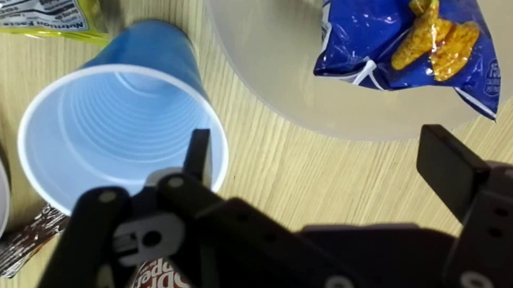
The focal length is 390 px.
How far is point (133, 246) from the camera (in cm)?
11.0
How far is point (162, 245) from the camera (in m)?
0.12
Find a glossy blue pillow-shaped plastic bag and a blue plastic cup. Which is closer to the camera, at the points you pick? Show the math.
Glossy blue pillow-shaped plastic bag: pixel (407, 40), depth: about 19.4 cm
Blue plastic cup: pixel (111, 119), depth: about 25.2 cm
Compare the depths: 19.4 < 25.2
Closer to the camera: glossy blue pillow-shaped plastic bag
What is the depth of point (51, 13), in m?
0.22
